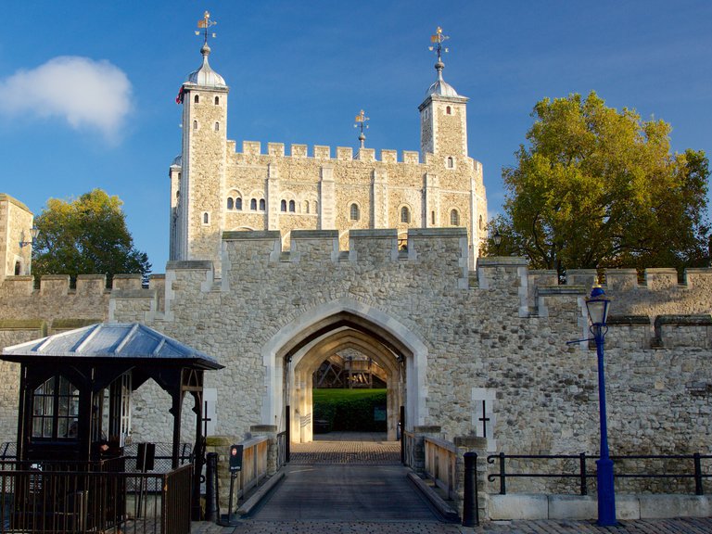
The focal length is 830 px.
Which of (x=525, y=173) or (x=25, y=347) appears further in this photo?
(x=525, y=173)

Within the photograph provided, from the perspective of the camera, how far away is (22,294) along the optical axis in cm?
2582

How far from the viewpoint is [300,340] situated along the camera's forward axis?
1796cm

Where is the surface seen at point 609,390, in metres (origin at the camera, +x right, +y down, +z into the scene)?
(4.98, 2.44, 16.73)

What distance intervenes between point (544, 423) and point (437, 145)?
56848mm

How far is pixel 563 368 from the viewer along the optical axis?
16.8 meters

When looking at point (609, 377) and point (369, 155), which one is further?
point (369, 155)

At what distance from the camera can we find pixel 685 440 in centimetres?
1658

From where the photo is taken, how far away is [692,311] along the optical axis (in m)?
22.5

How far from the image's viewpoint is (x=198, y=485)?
33.9 feet

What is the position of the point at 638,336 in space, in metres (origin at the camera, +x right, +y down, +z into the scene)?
(5.56, 1.36, 16.81)

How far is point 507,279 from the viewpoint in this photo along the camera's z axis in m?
17.1

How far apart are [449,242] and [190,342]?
5.70 meters

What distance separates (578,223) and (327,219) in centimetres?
3978

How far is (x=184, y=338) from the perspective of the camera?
1708cm

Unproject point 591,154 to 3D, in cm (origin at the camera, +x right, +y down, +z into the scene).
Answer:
(853, -408, 3076)

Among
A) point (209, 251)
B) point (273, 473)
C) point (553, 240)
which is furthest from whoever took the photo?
point (209, 251)

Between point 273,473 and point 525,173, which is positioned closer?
point 273,473

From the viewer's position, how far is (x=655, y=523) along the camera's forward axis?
10450 mm

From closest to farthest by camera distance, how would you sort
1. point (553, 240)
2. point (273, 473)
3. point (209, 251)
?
point (273, 473) < point (553, 240) < point (209, 251)

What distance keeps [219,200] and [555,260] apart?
3690 cm

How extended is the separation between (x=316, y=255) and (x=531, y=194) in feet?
47.9

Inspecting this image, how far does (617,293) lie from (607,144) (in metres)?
9.84
